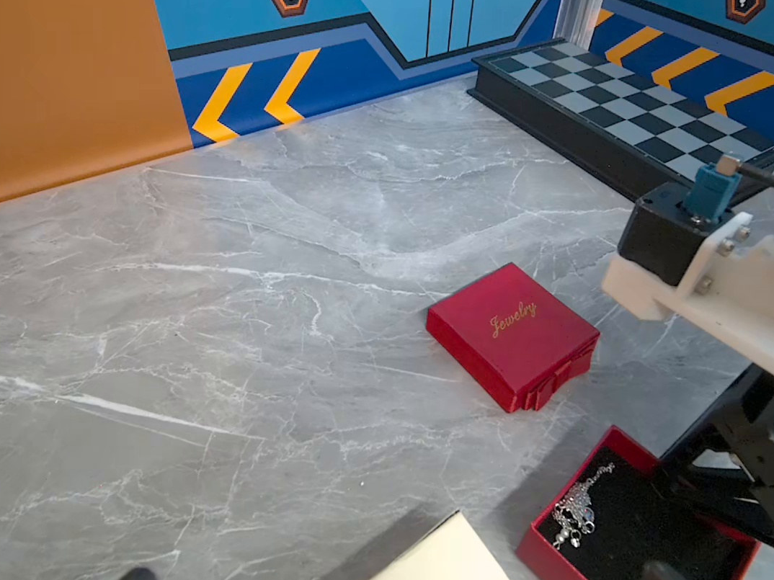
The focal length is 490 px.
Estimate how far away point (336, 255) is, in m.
0.403
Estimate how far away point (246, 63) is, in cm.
51.9
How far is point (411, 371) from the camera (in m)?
0.330
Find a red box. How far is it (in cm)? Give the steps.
Pixel: (524, 344)
Endpoints: (469, 285), (563, 383)
Size in pixels = √((563 - 469)² + (383 - 285)²) = 136 px
Actual size ≈ 9.2 cm
Distance = focal length × actual size / size in pixels = 490 × 9.2 / 136 = 33.1 cm
